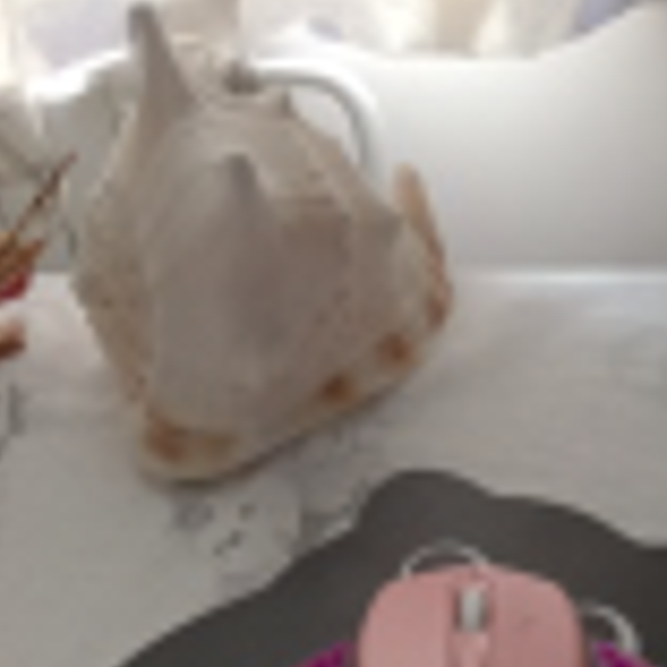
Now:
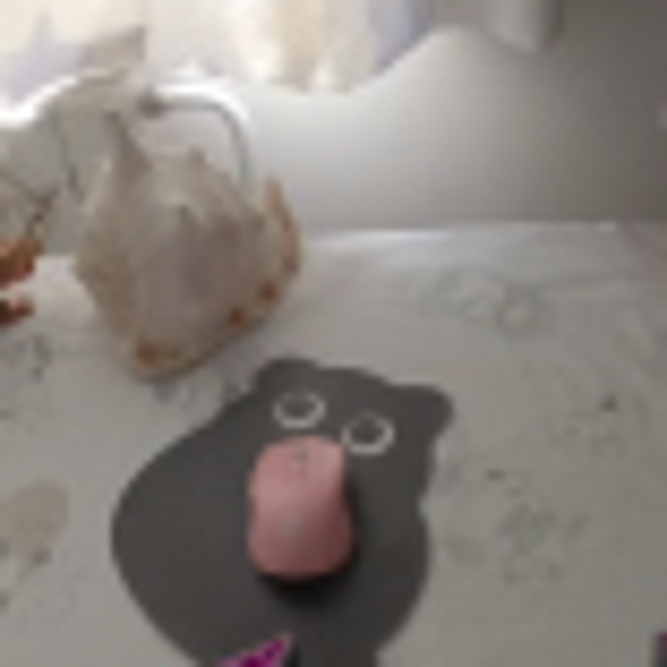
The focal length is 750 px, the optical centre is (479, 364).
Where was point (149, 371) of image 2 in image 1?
[170, 472]
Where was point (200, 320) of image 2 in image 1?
[267, 388]
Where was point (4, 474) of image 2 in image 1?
out of view
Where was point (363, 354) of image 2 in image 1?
[566, 472]
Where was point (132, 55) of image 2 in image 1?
[220, 19]
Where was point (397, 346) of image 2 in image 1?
[629, 459]
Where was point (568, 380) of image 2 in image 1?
out of view
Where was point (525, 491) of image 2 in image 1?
out of view
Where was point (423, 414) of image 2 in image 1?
out of view
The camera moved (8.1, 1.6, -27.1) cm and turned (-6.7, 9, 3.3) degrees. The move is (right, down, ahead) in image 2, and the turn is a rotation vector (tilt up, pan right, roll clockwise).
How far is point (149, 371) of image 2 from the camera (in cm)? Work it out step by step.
Same point in image 1: (170, 472)
Lens distortion: too large to triangulate
Estimated depth: about 56.4 cm
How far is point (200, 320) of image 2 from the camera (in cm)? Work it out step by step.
Same point in image 1: (267, 388)
Lens distortion: too large to triangulate
Estimated depth: about 56.4 cm
